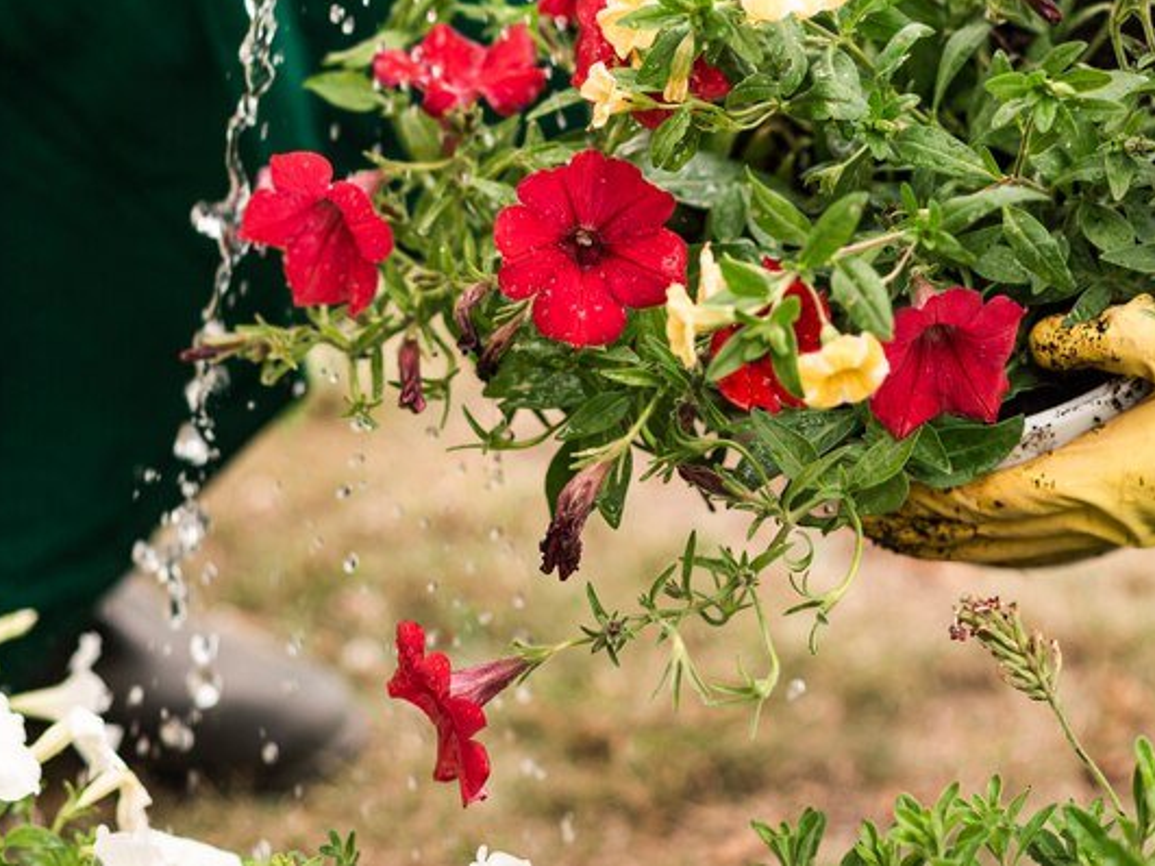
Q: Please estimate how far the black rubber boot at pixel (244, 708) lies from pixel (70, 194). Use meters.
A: ~0.302 meters
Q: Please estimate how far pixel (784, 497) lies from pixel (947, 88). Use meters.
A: ~0.170 meters
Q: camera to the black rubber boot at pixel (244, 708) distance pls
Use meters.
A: ~1.587 meters
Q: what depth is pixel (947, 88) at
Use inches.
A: ~45.0 inches
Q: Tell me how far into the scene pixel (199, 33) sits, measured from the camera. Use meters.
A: ~1.389 meters
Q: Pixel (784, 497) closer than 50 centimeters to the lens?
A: no
